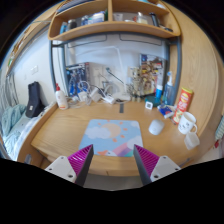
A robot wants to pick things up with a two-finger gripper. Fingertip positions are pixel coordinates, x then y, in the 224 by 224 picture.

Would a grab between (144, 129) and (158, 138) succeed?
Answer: No

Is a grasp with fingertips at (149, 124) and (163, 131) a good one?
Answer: Yes

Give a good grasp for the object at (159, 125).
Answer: [[149, 123], [163, 131]]

